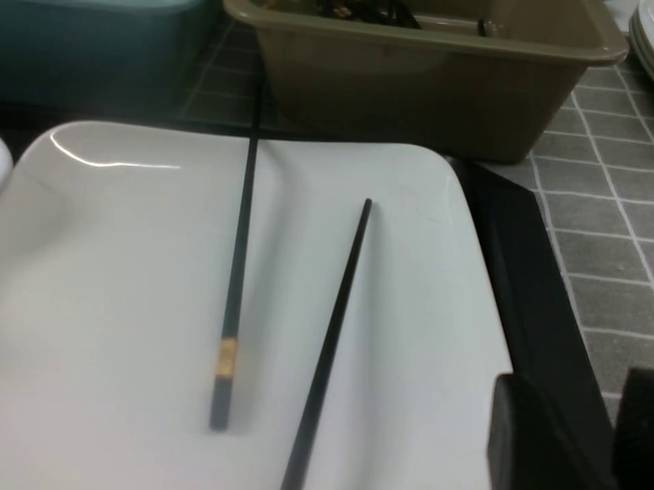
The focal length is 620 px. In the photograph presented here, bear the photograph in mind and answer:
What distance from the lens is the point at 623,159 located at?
0.410 meters

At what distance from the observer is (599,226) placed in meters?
0.352

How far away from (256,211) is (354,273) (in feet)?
0.222

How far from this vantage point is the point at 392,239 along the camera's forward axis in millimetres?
320

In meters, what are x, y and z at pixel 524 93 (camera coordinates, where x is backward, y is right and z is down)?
(-0.350, 0.113, -0.087)

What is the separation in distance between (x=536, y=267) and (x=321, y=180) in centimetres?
13.0

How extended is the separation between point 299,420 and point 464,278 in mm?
108

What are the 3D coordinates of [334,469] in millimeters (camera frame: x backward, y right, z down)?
(-224, 3, 82)

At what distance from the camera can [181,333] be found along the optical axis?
26.8 centimetres

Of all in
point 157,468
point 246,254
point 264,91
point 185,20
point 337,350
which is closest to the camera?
point 157,468

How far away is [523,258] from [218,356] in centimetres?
14.7

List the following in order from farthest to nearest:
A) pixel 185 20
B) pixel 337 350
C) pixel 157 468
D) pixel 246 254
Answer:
pixel 185 20, pixel 246 254, pixel 337 350, pixel 157 468

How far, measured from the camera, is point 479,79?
1.133ft

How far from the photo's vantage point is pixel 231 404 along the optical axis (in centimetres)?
24.3

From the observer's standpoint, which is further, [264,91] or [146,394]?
[264,91]

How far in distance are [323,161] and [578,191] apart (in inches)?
6.28

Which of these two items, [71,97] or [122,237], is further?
[71,97]

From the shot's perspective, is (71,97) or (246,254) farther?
(71,97)

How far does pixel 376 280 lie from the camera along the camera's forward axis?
0.980ft

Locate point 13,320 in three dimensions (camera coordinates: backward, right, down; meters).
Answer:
(-0.268, -0.132, 0.032)

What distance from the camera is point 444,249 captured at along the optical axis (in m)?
0.310

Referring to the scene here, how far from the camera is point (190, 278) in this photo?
293mm
